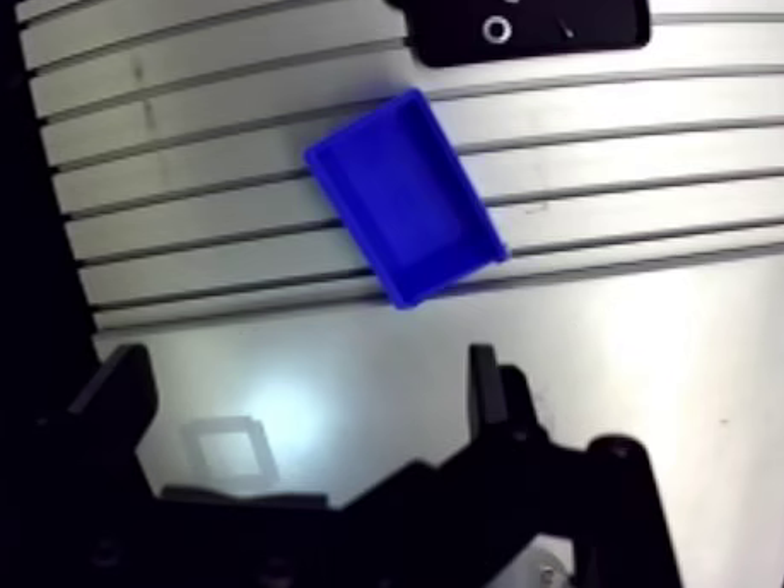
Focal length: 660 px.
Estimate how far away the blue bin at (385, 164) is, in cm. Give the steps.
Physical span ≈ 16.0 cm
Opposite edges: (360, 121), (449, 283)
Span in the image = sqrt((449 - 360)^2 + (283 - 121)^2) = 185 px
Distance from the camera = focal length * physical span / span in the image = 660 * 16.0 / 185 = 57.1 cm
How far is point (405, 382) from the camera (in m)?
0.639
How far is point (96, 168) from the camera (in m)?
0.566
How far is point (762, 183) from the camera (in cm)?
56.5
